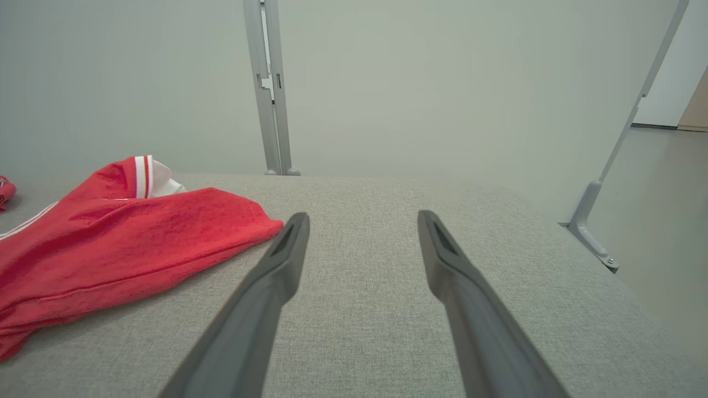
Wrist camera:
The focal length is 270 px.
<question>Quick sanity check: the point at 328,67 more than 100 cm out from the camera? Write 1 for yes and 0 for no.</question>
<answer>0</answer>
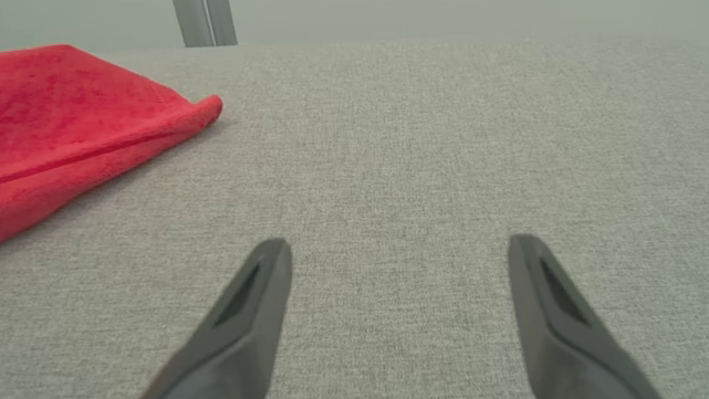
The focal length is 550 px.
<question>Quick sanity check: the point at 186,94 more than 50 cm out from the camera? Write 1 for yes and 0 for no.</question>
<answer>0</answer>
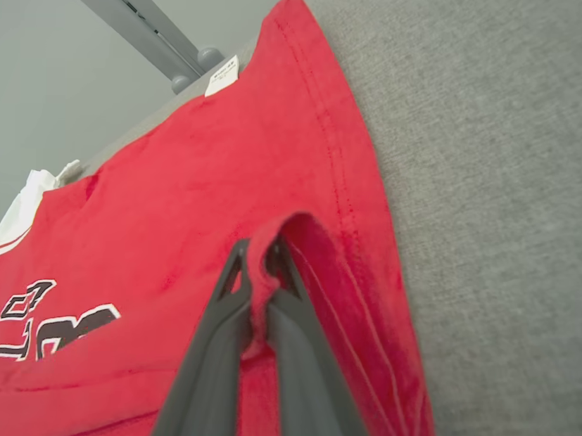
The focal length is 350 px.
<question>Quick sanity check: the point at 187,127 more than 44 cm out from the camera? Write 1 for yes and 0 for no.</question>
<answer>0</answer>
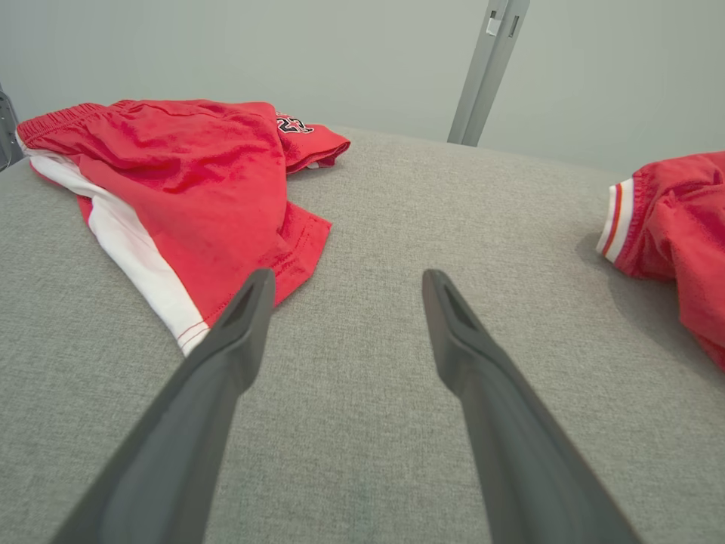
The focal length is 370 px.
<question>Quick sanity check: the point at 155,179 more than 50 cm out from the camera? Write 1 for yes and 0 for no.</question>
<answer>0</answer>
